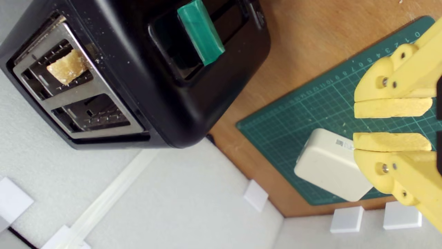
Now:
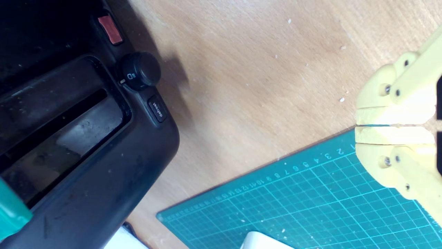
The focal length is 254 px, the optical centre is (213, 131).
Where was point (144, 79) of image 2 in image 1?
out of view
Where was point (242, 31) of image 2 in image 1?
out of view
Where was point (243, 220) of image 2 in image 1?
[310, 120]
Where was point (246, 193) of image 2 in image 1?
[316, 93]
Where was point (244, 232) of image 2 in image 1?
[309, 131]
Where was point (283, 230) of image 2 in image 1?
[343, 124]
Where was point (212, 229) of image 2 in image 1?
[282, 131]
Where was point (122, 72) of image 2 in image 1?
out of view
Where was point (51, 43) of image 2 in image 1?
out of view
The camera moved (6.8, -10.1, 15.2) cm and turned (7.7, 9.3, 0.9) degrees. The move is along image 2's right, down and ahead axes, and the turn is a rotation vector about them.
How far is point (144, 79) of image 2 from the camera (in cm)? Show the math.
Same point in image 1: out of view, so can't triangulate
Depth by eye ≈ 25.4 cm
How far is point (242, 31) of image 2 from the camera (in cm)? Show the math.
Same point in image 1: out of view, so can't triangulate
Depth by eye ≈ 26.2 cm
